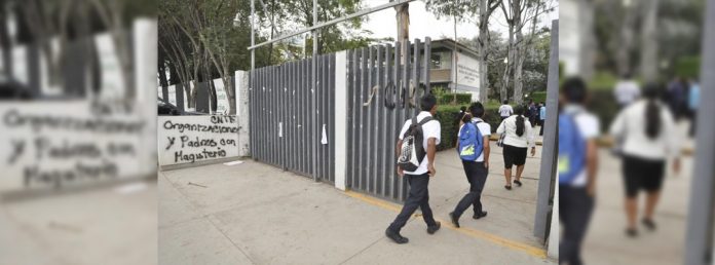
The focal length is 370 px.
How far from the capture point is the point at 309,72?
20.3ft

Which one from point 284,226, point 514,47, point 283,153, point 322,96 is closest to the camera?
point 284,226

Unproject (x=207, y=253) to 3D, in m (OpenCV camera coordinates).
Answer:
(-1.41, 1.13, 3.47)

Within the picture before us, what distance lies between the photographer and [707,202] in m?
0.38

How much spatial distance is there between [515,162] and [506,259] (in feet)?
8.06

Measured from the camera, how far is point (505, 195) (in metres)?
5.27

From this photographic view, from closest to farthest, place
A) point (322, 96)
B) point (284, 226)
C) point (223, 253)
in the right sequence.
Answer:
point (223, 253) < point (284, 226) < point (322, 96)

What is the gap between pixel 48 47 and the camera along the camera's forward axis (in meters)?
0.42

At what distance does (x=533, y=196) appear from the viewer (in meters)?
5.20

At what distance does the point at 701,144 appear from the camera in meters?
0.37

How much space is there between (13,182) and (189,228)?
13.3 ft

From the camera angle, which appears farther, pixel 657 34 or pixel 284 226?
pixel 284 226

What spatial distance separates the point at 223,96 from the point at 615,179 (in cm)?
1363

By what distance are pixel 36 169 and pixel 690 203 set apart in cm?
71

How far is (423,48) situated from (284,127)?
3560 mm

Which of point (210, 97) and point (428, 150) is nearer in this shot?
point (428, 150)

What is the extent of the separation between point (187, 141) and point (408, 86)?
202 inches

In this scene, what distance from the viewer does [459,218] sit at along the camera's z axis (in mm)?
4273

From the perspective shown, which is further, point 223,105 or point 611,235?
point 223,105

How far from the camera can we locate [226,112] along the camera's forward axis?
40.1ft

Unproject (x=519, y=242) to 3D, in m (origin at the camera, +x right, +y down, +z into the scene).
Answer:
(1.57, 1.07, 3.61)

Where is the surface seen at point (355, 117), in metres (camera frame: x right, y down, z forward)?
(-0.02, -0.21, 5.25)

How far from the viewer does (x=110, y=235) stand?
1.79 feet
